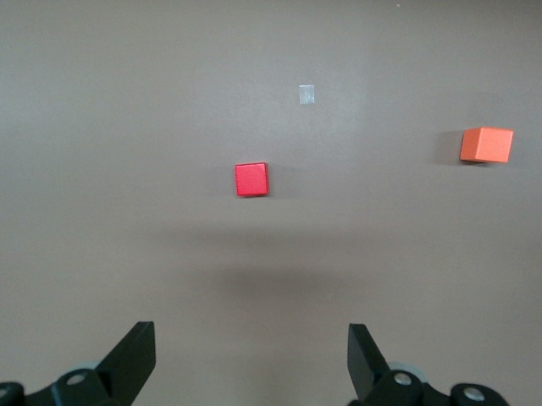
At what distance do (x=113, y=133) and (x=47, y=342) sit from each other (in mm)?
412

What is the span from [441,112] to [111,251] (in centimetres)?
60.8

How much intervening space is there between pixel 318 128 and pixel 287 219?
0.525 feet

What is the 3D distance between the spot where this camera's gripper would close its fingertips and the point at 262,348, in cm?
47.1

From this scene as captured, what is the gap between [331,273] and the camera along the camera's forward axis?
1.869 ft

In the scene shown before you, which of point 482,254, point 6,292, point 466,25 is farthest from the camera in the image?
point 6,292

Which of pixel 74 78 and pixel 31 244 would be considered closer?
pixel 74 78

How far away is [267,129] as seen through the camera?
0.541m

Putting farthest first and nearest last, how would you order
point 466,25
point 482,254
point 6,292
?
point 6,292
point 482,254
point 466,25

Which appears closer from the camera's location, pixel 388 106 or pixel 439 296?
pixel 388 106

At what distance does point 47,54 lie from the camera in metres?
0.536

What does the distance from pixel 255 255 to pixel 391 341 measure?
0.289 m

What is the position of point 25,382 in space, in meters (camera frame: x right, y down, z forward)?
(-0.471, 0.334, 0.620)

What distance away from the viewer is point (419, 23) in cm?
51.0

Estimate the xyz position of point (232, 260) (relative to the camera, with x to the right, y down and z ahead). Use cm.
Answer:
(-7.2, 9.4, 57.3)

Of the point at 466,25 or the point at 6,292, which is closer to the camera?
the point at 466,25

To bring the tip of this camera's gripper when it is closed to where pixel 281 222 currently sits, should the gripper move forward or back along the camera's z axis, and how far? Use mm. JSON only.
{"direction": "forward", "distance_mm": 397}

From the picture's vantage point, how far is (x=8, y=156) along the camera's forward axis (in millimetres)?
562

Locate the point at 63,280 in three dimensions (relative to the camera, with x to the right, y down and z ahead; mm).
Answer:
(-380, 133, 589)

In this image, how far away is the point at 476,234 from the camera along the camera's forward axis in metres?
0.552

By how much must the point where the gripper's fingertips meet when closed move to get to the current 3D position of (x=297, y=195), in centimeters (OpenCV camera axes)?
(5.1, -8.1, 38.9)

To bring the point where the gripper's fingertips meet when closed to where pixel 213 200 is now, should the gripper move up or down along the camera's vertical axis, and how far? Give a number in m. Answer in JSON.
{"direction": "up", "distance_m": 0.074}

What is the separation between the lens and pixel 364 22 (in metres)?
0.513

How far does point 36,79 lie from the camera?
21.36 inches

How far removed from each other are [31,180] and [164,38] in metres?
0.336

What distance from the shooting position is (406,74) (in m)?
0.521

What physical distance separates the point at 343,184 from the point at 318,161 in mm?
56
